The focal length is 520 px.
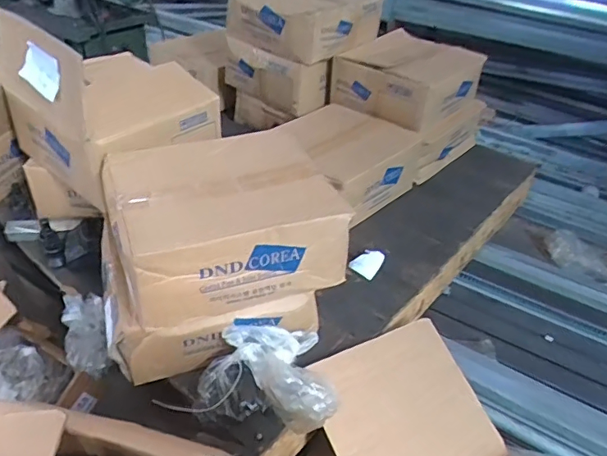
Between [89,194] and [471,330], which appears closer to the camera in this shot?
[89,194]

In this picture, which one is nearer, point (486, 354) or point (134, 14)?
point (486, 354)

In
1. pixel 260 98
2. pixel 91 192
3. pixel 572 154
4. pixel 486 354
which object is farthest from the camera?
pixel 572 154

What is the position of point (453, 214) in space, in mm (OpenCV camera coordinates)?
(351, -32, 1210)

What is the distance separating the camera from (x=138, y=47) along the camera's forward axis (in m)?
1.988

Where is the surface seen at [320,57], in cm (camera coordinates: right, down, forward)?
(4.3, -43.1, 130.7)

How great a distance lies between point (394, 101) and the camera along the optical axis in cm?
126.4

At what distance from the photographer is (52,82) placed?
839 millimetres

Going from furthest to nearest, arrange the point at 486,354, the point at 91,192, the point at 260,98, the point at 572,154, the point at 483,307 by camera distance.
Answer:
the point at 572,154
the point at 260,98
the point at 483,307
the point at 486,354
the point at 91,192

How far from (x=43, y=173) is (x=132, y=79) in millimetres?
257

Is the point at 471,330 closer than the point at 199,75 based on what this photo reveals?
Yes

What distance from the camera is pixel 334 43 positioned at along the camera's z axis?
131.4cm

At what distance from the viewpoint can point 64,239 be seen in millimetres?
985

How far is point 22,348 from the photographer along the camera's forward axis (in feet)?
2.796

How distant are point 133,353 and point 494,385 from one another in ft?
2.093

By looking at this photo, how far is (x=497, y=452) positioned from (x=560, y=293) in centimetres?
47.0

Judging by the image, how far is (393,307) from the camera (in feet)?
3.111

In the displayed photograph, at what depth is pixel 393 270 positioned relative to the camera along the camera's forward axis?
105.0 cm

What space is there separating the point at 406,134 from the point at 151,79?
1.919 ft

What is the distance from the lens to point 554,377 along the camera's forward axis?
100.4cm

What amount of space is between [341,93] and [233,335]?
2.726 feet

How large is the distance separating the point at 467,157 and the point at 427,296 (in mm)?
552

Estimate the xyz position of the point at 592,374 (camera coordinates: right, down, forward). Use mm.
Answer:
(568, 288, 1014)
